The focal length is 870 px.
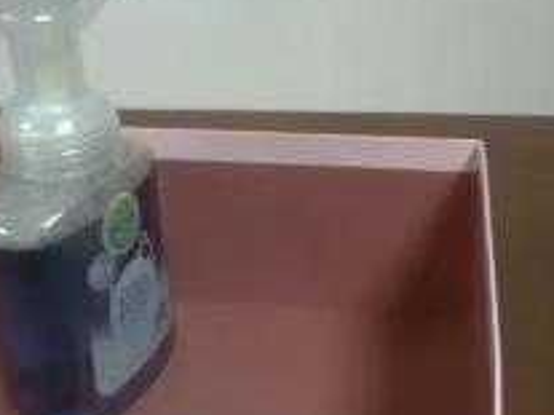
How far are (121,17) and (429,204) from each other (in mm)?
328

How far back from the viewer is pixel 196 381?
1.252 feet

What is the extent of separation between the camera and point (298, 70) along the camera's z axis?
0.62 metres

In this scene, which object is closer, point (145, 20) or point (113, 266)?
point (113, 266)

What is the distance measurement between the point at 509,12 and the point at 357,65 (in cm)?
11.2

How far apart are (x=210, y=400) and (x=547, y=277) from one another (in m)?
0.18

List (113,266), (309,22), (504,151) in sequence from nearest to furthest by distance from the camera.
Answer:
1. (113,266)
2. (504,151)
3. (309,22)

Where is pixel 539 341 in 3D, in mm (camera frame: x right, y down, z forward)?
(121, 62, 391)

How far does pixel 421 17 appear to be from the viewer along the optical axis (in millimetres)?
590

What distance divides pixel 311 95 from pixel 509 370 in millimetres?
308

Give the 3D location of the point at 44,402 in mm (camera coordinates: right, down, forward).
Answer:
(-91, 77, 352)

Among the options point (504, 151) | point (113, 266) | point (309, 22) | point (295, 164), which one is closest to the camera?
point (113, 266)

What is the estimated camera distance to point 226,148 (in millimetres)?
384

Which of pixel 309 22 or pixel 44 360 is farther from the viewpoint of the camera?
pixel 309 22

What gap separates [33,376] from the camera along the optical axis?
347 mm

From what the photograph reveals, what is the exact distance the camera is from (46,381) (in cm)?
34.8

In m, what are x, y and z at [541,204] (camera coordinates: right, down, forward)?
(0.156, -0.002, 0.500)

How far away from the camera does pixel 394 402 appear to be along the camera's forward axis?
0.36 meters

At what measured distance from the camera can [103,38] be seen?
0.63m

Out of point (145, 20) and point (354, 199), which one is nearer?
point (354, 199)

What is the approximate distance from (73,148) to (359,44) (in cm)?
33.0

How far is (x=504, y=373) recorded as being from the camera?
1.226 ft
